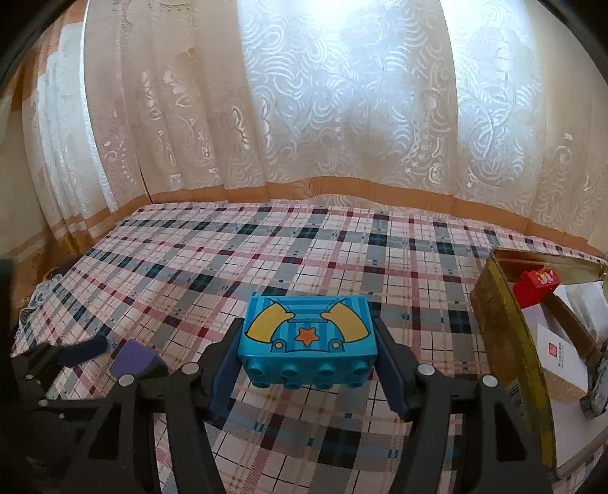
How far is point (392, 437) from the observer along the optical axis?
10.5cm

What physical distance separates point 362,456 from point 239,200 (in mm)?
382

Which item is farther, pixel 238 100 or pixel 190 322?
pixel 238 100

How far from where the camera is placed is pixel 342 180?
1.100 feet

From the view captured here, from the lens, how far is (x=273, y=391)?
0.137 metres

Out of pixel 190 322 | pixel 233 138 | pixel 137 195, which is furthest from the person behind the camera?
pixel 137 195

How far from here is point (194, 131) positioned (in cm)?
31.6

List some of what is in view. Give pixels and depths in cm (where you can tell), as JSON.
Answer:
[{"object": "gold tin box", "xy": [505, 342]}, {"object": "plaid tablecloth", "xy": [342, 243], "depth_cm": 26.3}, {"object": "red brick", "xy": [536, 285]}, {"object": "turquoise toy brick", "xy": [309, 336], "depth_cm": 10.2}]

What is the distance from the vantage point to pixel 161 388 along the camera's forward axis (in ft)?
0.205

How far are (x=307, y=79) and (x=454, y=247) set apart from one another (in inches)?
11.31

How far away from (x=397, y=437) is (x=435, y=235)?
0.240 m

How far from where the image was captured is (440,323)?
167 millimetres

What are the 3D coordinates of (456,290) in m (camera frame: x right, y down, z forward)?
(0.147, 0.028, 0.193)

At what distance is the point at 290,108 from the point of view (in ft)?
0.866

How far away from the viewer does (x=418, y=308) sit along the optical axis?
18.3cm

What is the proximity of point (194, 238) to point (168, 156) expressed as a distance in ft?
0.663

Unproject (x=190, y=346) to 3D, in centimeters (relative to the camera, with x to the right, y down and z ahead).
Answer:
(-9.6, 7.0, 16.6)

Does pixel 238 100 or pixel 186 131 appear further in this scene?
pixel 186 131
